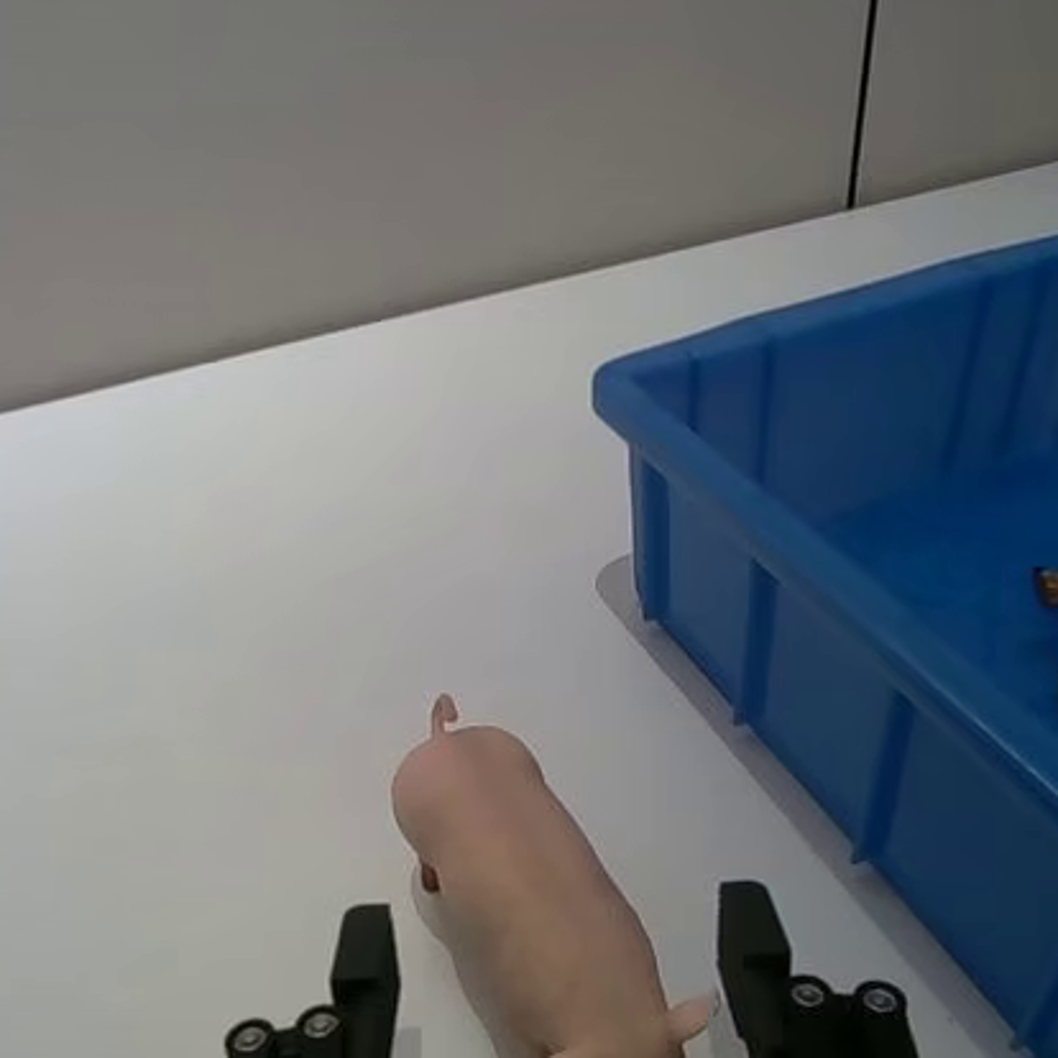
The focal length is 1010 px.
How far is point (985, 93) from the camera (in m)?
0.523
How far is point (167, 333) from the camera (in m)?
0.431
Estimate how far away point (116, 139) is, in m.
0.387
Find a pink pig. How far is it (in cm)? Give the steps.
Position in the image: (558, 941)
Edge pixels: (478, 975), (608, 877)
Size in pixels = sqrt((608 - 478)^2 + (975 - 877)^2) = 163 px
Physical size ≈ 2.8 cm
Distance = focal length * physical size / size in pixels = 1010 * 2.8 / 163 = 17.3 cm
